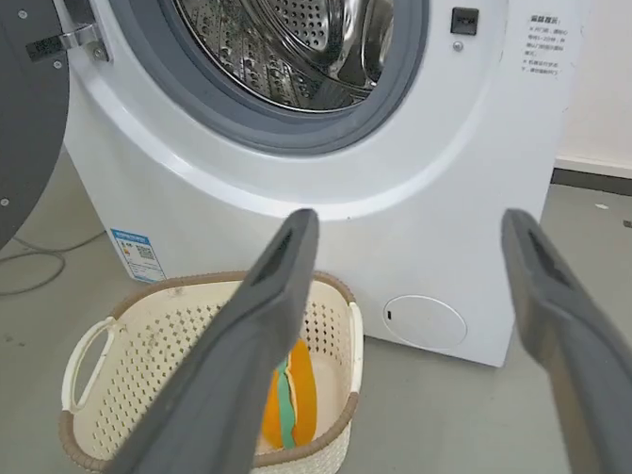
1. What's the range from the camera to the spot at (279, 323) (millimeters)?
~87 millimeters
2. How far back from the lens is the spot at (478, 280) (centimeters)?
~52.1 centimeters
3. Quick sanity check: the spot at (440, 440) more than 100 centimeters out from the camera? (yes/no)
No
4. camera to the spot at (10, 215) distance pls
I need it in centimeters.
~53.2 centimeters
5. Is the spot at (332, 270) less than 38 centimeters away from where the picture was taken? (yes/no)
No
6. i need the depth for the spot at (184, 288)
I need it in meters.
~0.635 meters
